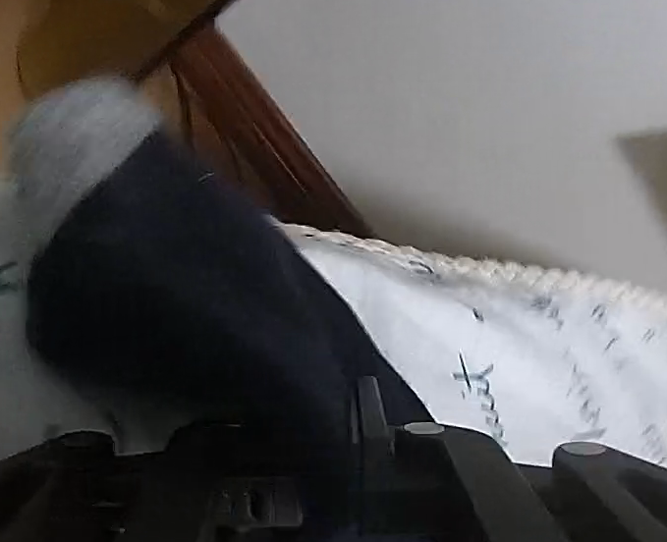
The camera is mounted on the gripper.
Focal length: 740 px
[request] How much farther into the scene does the spot at pixel (437,59) lie than the spot at pixel (647,486)? Round it.
[reply] 65 centimeters.
[request] How much farther into the scene does the spot at pixel (417,59) lie than the spot at pixel (408,282)? Round it.
[reply] 50 centimeters.
[request] How much farther into the scene does the spot at pixel (244,129) lie than the spot at pixel (483,293)? Round it.
[reply] 63 centimeters.
[request] how far away is the spot at pixel (427,139) from the camera in this shot
Round it.
[reply] 81 centimeters.
[request] How long would a straight line from the spot at pixel (408,282) to the spot at pixel (417,59) be? Round it.
[reply] 56 centimeters.
[request] how far the spot at pixel (647,486) from the spot at pixel (437,59)
Round it.
[reply] 70 centimeters.
[request] The spot at pixel (483,293) to the spot at pixel (427,139), how far? Round it.
[reply] 56 centimeters.
